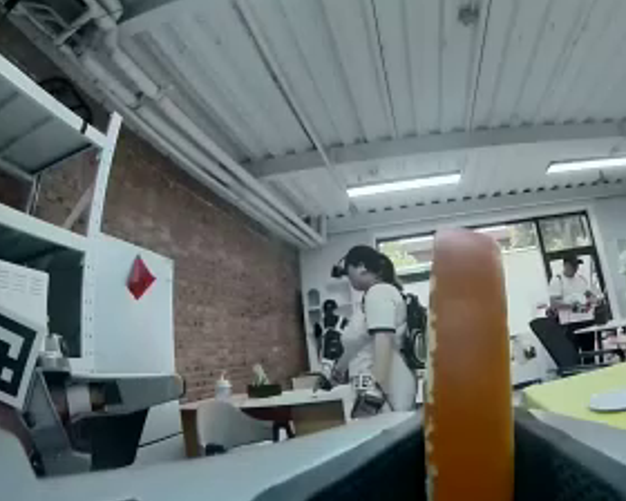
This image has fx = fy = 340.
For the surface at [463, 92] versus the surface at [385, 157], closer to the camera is the surface at [463, 92].
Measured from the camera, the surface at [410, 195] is 4.43 m away.
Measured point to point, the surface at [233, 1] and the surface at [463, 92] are 1.85 m apart.
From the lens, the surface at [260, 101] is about 2.85 m away.
